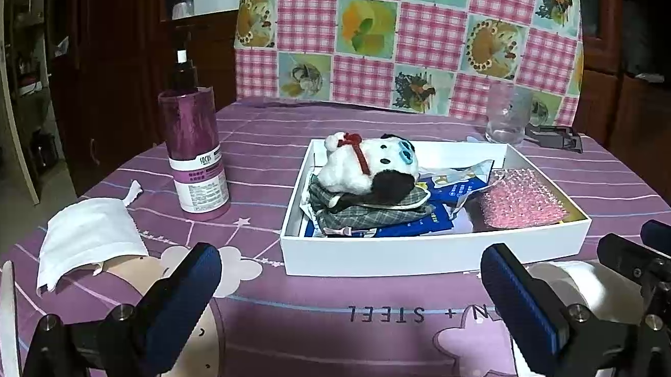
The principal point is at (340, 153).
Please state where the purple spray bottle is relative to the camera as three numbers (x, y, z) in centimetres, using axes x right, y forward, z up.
(-14.4, 26.7, -0.1)

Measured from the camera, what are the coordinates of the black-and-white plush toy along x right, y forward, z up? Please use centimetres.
(1.4, 23.5, -0.8)

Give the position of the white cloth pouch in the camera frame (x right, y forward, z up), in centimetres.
(-24.9, 21.1, -8.3)

